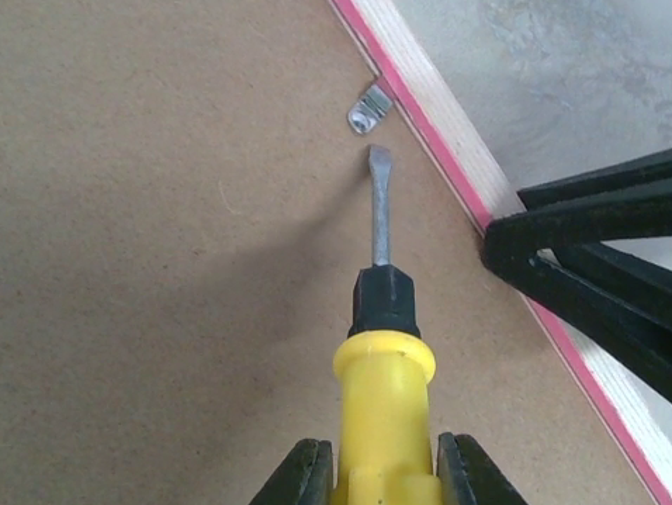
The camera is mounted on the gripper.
In camera coordinates, the surface at 425,26 has a depth of 19 cm.
The distance from the camera to the surface at 556,476 is 16 cm.
distance from the surface at 425,26 to the surface at 556,476 is roughly 15 cm
The straight-line distance between the surface at 557,76 and the surface at 80,275 is 19 cm.
Of the surface at 423,232 and the surface at 41,13, nearest the camera position is the surface at 41,13.
The distance from the camera to the surface at 80,275 is 11 cm.
